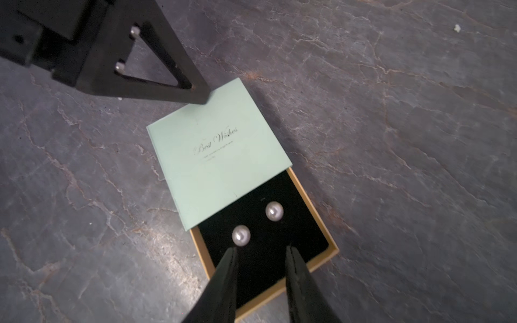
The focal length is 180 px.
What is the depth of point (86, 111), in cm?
20.6
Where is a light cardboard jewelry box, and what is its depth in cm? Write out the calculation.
Location: (225, 163)
Edge pixels: (184, 227), (291, 168)
Size in the image = √((291 − 184)² + (227 − 168)²) = 122 px
Physical size ≈ 8.8 cm
Depth = focal length × physical size / size in the image = 180 × 8.8 / 122 = 13.0 cm
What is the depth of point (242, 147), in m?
0.143
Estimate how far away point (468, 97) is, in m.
0.181
